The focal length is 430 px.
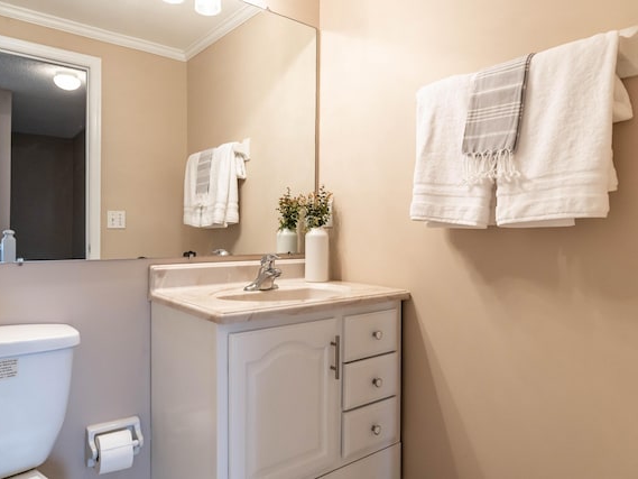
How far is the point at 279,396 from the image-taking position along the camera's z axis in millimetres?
1172

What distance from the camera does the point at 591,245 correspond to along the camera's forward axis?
109 cm

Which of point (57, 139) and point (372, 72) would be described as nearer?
point (57, 139)

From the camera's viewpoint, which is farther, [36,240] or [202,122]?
[202,122]

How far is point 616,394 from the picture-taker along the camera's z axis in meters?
1.05

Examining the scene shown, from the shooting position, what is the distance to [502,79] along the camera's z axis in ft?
3.67

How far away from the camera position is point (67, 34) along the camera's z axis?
1.28 metres

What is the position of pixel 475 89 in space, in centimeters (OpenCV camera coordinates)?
(43, -41, 117)

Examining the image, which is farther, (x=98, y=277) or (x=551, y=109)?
(x=98, y=277)

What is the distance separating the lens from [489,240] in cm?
129

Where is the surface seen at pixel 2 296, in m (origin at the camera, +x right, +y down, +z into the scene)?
(-0.88, 0.16, 1.17)

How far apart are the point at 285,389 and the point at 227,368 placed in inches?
7.9

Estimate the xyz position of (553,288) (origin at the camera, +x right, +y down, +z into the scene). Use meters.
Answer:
(0.63, 0.13, 1.15)

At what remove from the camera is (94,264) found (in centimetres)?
132

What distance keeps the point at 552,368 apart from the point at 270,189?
3.85ft

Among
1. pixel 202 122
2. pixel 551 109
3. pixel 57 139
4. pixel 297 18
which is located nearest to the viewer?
pixel 551 109

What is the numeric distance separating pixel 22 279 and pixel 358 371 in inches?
40.3

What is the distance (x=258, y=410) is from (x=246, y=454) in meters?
0.11

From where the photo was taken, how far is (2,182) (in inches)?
46.1

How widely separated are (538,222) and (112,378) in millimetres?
1330

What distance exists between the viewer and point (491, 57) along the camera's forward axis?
1269mm

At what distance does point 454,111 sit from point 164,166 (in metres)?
0.96

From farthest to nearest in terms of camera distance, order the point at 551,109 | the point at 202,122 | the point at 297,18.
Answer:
the point at 297,18 > the point at 202,122 > the point at 551,109
